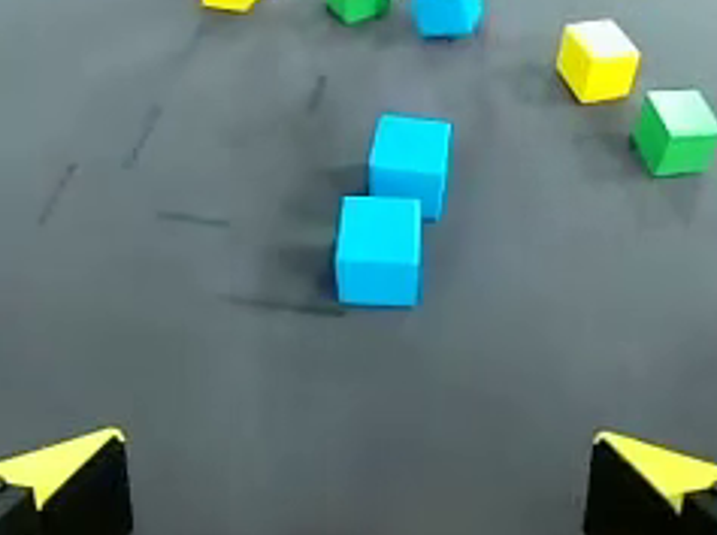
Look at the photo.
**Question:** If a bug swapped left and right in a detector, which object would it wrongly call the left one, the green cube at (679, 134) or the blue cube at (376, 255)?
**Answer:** the green cube

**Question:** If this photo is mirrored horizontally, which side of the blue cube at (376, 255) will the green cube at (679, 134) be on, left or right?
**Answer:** left

